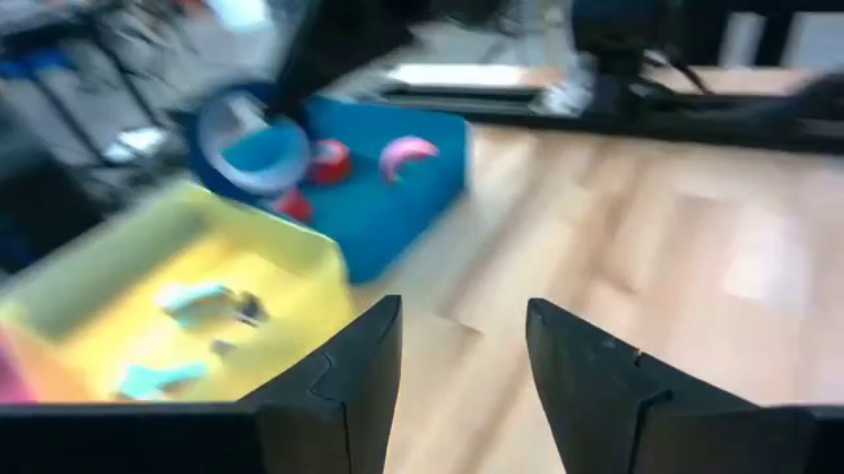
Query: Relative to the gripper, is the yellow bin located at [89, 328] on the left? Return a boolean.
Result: True
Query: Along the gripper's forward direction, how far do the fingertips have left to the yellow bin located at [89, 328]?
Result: 24.8 cm.
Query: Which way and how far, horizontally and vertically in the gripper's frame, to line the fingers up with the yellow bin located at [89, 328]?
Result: Left 32.8 cm, down 15.8 cm.
